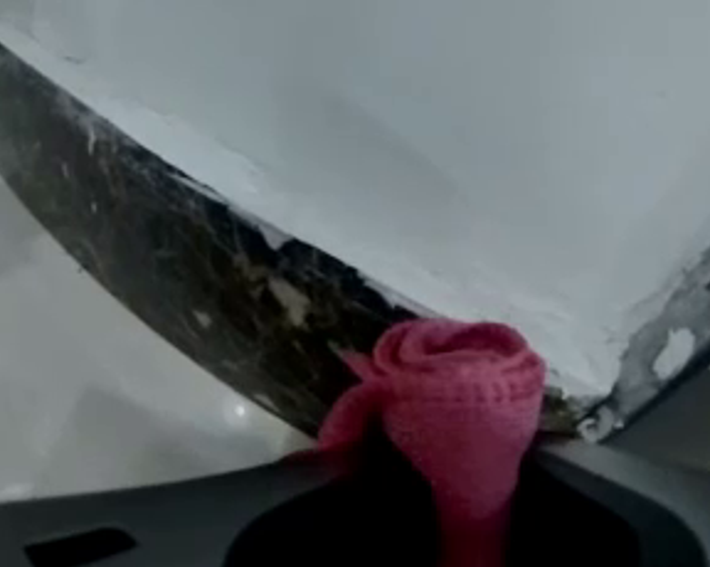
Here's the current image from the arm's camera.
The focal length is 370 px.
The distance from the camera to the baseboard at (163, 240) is 0.184 m.
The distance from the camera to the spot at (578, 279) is 0.103 m.
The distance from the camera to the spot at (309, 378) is 0.186 m.
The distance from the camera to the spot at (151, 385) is 0.292 m.
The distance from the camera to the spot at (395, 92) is 0.101 m.
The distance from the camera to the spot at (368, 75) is 0.102 m.
